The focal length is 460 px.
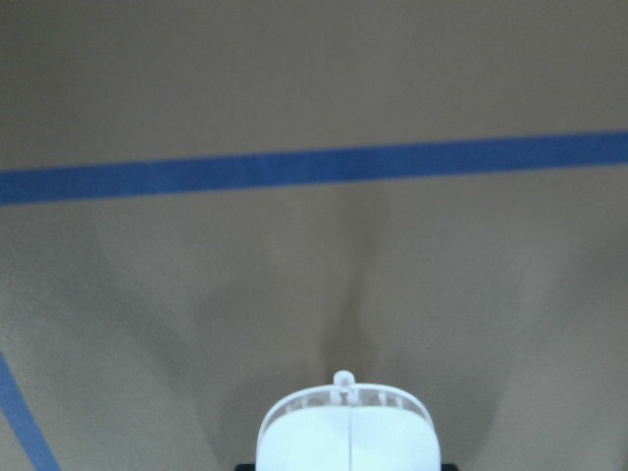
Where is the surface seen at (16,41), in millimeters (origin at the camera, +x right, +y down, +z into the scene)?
(-73, -48, 110)

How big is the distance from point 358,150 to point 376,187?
1.3 cm

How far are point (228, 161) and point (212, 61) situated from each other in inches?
1.05

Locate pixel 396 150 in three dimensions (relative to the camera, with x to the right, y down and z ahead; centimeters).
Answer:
(2.4, -2.5, 13.0)

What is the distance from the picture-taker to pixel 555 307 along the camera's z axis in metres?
0.16

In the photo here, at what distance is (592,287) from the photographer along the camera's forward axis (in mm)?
160

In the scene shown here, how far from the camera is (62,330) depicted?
154mm

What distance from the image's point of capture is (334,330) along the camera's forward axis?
16.1 cm

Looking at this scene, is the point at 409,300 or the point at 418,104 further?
the point at 409,300

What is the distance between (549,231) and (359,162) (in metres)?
0.07

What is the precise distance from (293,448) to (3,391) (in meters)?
0.11

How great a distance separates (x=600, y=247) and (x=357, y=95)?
0.322ft

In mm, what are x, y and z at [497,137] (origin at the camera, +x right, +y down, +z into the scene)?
(53, -29, 130)

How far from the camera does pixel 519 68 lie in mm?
121

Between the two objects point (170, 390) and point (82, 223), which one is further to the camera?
point (170, 390)

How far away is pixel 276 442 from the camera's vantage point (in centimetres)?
13.7

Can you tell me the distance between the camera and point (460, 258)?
15.0cm

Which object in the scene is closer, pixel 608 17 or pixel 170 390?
pixel 608 17

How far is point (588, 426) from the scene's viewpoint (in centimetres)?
19.6

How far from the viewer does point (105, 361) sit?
162 millimetres

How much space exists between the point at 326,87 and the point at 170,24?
4.1 cm
